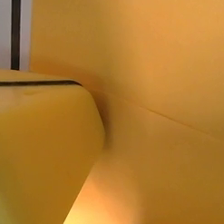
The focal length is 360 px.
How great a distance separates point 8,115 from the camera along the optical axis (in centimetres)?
6.2

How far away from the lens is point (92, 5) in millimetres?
86

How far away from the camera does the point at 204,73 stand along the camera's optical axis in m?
0.07

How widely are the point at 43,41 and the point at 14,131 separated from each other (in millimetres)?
43

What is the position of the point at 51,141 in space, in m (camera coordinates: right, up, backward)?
(-0.012, -0.006, -0.070)

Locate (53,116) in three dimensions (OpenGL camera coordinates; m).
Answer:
(-0.011, -0.001, -0.072)

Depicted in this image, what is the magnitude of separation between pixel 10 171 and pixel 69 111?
2.1 centimetres

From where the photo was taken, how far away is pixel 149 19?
7.8 cm

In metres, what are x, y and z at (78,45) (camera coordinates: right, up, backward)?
(-0.008, 0.017, -0.091)

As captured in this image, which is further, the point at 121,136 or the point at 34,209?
the point at 121,136

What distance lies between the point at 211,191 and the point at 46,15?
0.06m

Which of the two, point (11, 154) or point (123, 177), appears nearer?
point (11, 154)

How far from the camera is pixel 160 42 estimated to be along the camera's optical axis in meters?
0.08

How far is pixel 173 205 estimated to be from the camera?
0.08m

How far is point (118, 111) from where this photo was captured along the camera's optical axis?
87mm

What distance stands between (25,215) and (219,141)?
41 millimetres

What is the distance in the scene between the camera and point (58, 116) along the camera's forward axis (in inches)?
2.87

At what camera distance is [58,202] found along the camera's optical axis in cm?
7.1
